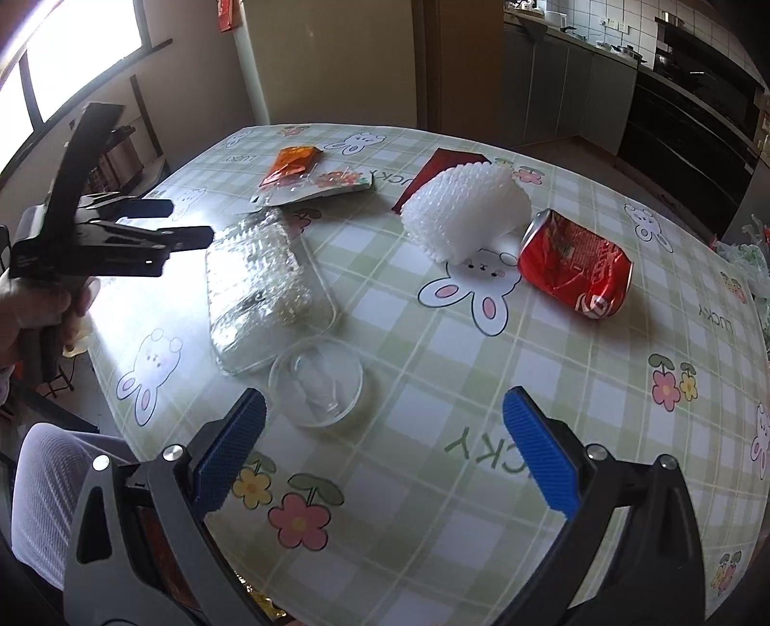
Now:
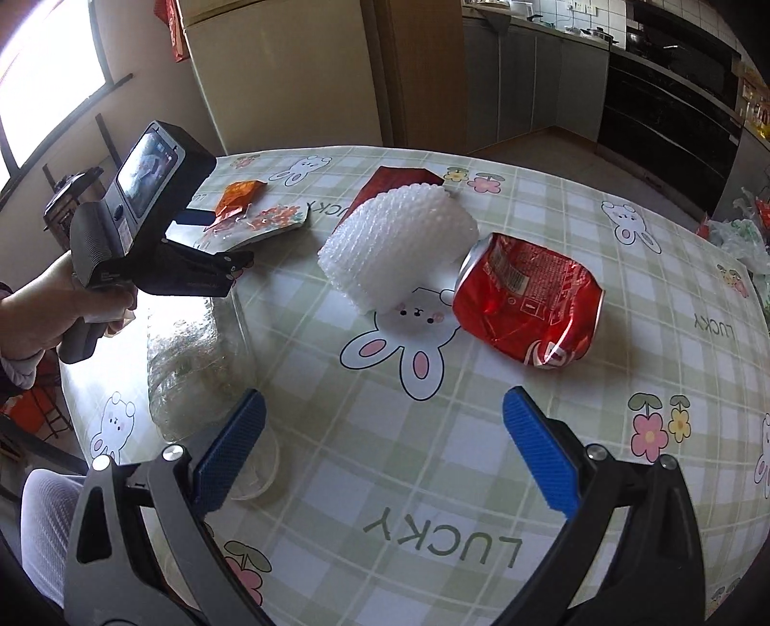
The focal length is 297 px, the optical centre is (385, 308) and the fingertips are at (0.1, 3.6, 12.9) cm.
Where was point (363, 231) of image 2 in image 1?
[447, 192]
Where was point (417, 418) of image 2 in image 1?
[489, 350]
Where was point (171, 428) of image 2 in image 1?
[231, 358]
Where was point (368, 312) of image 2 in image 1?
[441, 262]
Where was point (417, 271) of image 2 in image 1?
[485, 234]
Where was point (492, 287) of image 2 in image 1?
[550, 248]
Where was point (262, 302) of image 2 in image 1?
[335, 248]
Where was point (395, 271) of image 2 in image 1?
[470, 229]
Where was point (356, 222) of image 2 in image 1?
[439, 184]
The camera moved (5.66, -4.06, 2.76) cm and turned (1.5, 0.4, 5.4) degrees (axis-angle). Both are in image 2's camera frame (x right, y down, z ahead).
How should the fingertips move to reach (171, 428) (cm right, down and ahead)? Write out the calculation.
In image 1: (231, 358)
Lens distortion: too large to triangulate
Depth by eye ≈ 17.8 cm
Right of the camera ≈ -17.2 cm
Down from the camera ≈ 9.6 cm
From the fingertips = (right, down, depth) − fingertips = (-17.2, 9.6, 17.8) − (0.1, 3.6, 12.9) = (-17.3, 6.0, 4.9) cm
Between the fingers? no
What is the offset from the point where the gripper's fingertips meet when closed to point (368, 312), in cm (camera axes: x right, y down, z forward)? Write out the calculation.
In image 1: (441, 262)
Lens distortion: small
With the camera's turn undone = (441, 262) rotated by (-1.5, -0.4, -5.4) degrees = (434, 265)
Disparity in x = 434 − 368 = 66 px
Pixels from centre = 434 − 385 = 49 px
Depth = (focal length × move right − pixels from centre × move ahead) / disparity = (297 × 5.66 − 49 × 2.76) / 66 = (1681.02 − 135.24) / 66 = 1545.78 / 66 = 23.4 cm
Right of the camera = (x − centre x) × depth / focal length = (368 − 385) × 23.4 / 297 = -1.3 cm
Down from the camera = (y − centre y) × depth / focal length = (312 − 308) × 23.4 / 297 = 0.3 cm
From the fingertips = (right, down, depth) − fingertips = (-1.3, 0.3, 23.4) − (0.1, 3.6, 12.9) = (-1.4, -3.3, 10.5) cm
Between the fingers? no
